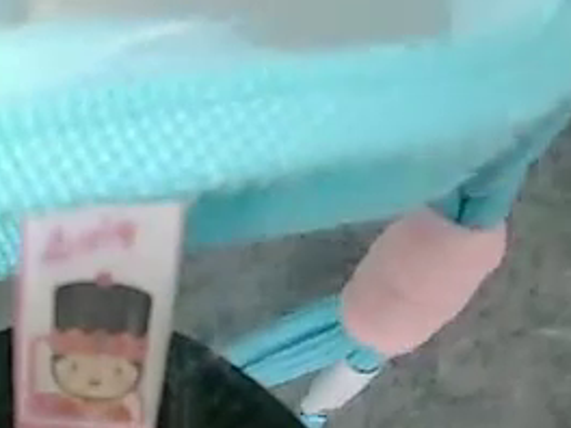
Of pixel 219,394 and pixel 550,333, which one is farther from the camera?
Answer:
Pixel 550,333 is the farther one.
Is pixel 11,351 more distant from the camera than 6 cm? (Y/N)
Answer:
Y
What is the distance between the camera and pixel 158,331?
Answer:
It's 11.5 cm away.
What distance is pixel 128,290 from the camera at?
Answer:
That's 11.2 cm.
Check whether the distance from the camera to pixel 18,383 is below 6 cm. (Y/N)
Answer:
N
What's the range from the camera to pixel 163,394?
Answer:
I'd estimate 12.4 cm.
